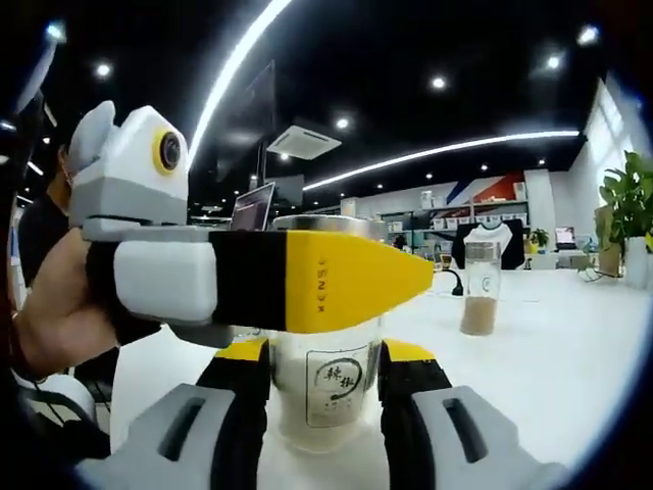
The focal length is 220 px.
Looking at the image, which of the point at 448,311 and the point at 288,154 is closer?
the point at 448,311

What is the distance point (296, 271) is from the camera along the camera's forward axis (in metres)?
0.053

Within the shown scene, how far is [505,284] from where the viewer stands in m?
0.463

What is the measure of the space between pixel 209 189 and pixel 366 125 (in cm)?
433.6

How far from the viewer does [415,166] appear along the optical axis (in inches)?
189.50

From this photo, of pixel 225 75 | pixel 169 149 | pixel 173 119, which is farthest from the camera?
pixel 173 119

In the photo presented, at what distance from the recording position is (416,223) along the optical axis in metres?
3.629

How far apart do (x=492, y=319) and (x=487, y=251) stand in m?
0.091

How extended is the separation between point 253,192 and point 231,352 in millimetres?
881

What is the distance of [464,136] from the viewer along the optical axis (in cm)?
302.6

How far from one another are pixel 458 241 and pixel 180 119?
376.8cm

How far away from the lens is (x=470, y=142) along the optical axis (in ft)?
8.697

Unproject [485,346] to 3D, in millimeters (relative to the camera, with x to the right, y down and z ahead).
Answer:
(187, 119, 176)

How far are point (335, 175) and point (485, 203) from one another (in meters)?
3.685

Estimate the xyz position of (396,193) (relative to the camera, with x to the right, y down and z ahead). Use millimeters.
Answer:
(1947, -1370, 5440)

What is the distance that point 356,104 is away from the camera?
8.411 feet

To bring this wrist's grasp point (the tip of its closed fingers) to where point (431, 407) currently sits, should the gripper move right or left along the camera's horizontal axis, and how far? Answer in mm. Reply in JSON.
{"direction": "right", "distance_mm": 23}

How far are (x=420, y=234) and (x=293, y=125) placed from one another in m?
2.797

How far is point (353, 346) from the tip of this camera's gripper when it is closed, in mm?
44

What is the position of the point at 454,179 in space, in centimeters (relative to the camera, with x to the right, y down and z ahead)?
(332.0, -166.0, 456.0)

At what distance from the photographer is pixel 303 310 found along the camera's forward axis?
0.053 meters

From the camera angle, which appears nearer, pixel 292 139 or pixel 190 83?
pixel 190 83

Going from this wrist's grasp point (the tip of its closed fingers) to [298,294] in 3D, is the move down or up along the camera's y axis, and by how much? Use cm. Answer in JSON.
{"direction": "up", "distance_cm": 4.3}

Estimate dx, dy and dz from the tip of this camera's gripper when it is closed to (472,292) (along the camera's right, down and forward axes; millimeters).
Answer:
(180, 6, 95)

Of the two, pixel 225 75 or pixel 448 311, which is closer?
pixel 448 311

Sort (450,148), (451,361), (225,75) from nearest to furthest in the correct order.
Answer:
(451,361), (225,75), (450,148)

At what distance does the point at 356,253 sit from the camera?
5.7 centimetres
